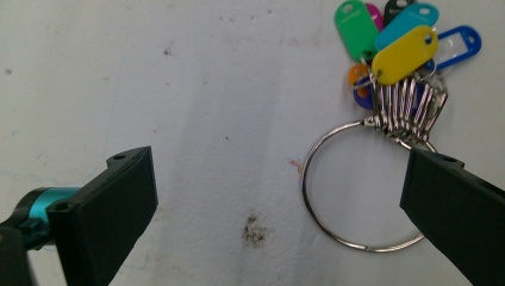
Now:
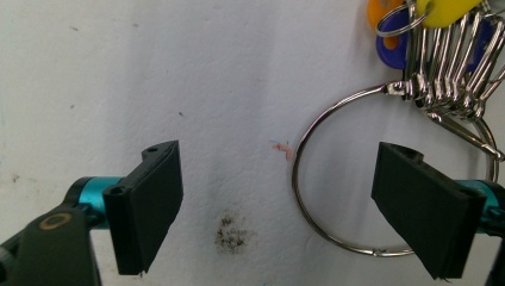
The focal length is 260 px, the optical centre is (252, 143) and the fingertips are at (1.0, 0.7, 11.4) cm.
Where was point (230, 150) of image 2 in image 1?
[258, 164]
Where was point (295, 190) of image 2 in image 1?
[304, 195]
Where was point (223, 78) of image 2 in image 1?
[257, 115]
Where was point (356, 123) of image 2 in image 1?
[346, 146]
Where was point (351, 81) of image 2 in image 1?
[342, 118]
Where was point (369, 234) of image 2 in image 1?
[362, 233]
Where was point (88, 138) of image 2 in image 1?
[161, 153]
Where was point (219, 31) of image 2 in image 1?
[256, 87]
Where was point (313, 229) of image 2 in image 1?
[318, 228]
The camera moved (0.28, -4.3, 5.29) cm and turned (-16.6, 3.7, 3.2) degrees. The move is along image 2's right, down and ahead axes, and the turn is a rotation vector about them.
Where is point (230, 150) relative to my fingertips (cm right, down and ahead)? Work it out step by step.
In image 1: (258, 164)
Lens distortion: small
Corrected for the turn = (258, 164) rotated by (16.6, -3.7, -3.2) degrees = (240, 88)
Shift in y = 88 − 150 = -62 px
Pixels from centre = 88 − 143 = -55 px
Depth = (focal length × move down − pixels from centre × move ahead) / shift = (260 × (-4.3) − (-55) × 5.29) / (-62) = (-1118 − (-290.95)) / (-62) = -827.05 / (-62) = 13.3 cm
Right of the camera = (x − centre x) × depth / focal length = (230 − 252) × 13.3 / 260 = -1.1 cm
Down from the camera = (y − centre y) × depth / focal length = (150 − 143) × 13.3 / 260 = 0.4 cm
From the fingertips = (right, down, depth) − fingertips = (-1.1, 0.4, 13.3) − (1.0, 0.7, 11.4) = (-2.1, -0.3, 1.9) cm
Would closing now pinch that exact spot? no
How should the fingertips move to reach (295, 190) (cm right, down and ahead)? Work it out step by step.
In image 1: (304, 195)
Lens distortion: small
Corrected for the turn = (304, 195) rotated by (16.6, -3.7, -3.2) degrees = (287, 116)
Shift in y = 116 − 190 = -74 px
Pixels from centre = 116 − 143 = -27 px
Depth = (focal length × move down − pixels from centre × move ahead) / shift = (260 × (-4.3) − (-27) × 5.29) / (-74) = (-1118 − (-142.83)) / (-74) = -975.17 / (-74) = 13.2 cm
Right of the camera = (x − centre x) × depth / focal length = (295 − 252) × 13.2 / 260 = 2.2 cm
Down from the camera = (y − centre y) × depth / focal length = (190 − 143) × 13.2 / 260 = 2.4 cm
From the fingertips = (right, down, depth) − fingertips = (2.2, 2.4, 13.2) − (1.0, 0.7, 11.4) = (1.2, 1.7, 1.8) cm
Would closing now pinch that exact spot? no
